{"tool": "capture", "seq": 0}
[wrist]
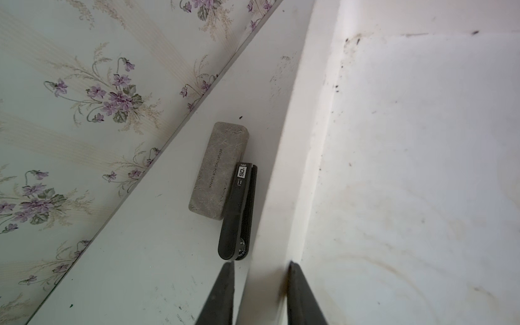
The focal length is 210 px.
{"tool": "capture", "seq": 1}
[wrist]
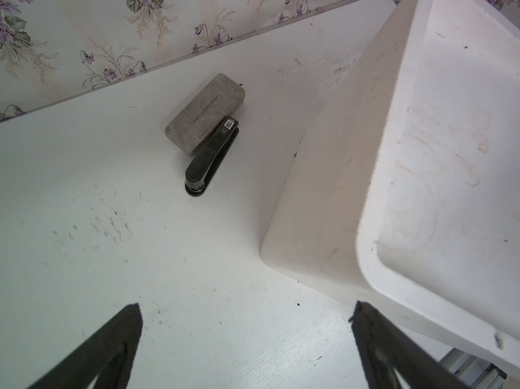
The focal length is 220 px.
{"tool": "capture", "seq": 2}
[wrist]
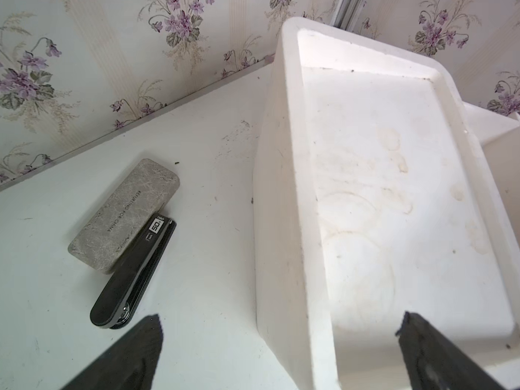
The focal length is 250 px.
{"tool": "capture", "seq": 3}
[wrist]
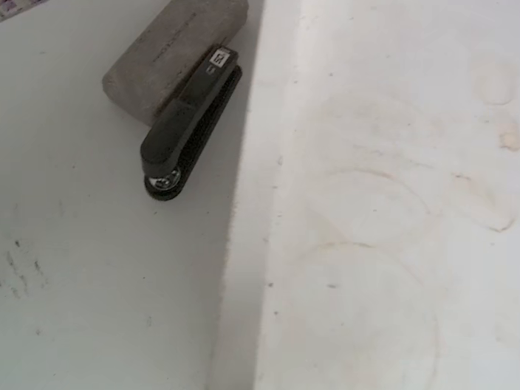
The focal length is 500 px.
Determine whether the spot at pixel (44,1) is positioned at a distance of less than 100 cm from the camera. yep
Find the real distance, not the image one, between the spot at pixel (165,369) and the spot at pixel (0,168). ~24.0 cm
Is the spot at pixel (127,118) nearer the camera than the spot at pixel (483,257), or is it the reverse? the spot at pixel (483,257)
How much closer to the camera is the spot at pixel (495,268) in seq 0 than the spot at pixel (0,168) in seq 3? 38.5 cm
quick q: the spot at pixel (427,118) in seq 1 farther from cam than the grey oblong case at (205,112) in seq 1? nope
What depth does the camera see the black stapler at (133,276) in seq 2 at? ~34.4 cm
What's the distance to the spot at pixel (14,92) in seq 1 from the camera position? ~35.3 cm
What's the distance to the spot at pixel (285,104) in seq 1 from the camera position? ~47.1 cm
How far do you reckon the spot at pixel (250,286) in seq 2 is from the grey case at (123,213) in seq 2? ~21.3 cm
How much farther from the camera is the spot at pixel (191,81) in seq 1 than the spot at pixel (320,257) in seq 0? 33.3 cm
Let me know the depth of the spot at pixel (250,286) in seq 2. ~40.1 cm
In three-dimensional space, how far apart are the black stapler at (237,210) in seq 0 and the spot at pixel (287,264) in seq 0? ~25.0 cm
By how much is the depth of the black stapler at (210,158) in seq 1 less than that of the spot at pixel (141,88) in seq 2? 10.4 cm
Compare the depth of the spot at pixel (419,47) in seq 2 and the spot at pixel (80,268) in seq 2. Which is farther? the spot at pixel (419,47) in seq 2
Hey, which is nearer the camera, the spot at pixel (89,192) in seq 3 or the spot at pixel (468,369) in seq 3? the spot at pixel (468,369) in seq 3
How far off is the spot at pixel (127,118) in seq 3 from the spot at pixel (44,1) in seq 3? ~19.7 cm
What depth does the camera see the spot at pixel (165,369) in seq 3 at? ~41.5 cm
